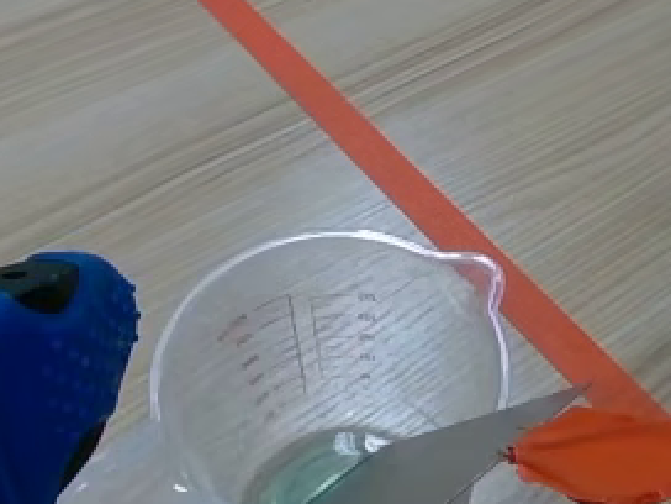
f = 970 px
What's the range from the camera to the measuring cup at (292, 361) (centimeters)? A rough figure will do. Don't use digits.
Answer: thirty-one centimetres
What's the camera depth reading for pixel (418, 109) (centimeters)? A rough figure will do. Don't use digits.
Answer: forty-four centimetres
